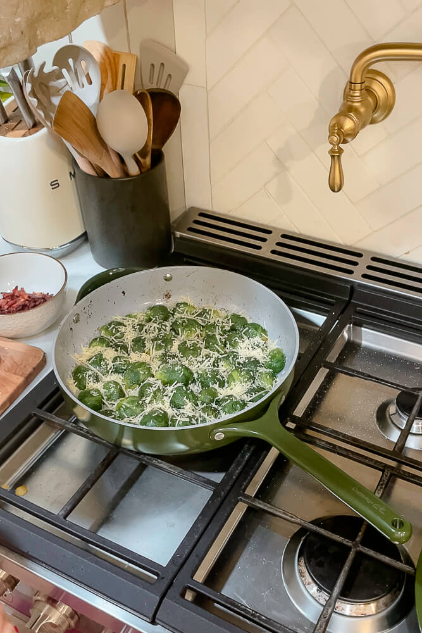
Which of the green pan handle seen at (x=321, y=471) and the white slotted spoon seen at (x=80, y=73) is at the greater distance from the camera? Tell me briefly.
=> It's the white slotted spoon.
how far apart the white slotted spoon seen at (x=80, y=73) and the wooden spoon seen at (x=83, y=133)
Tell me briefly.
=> It comes to 8 centimetres.
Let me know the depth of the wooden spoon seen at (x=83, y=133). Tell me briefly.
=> It's 121 centimetres away.
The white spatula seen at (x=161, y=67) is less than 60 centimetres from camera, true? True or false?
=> False.
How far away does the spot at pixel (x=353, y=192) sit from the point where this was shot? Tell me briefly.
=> Looks like 130 centimetres.
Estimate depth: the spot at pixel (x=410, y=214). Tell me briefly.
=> About 128 centimetres from the camera.
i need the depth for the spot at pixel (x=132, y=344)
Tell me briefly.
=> That's 123 centimetres.
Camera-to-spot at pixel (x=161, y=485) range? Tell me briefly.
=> About 113 centimetres.
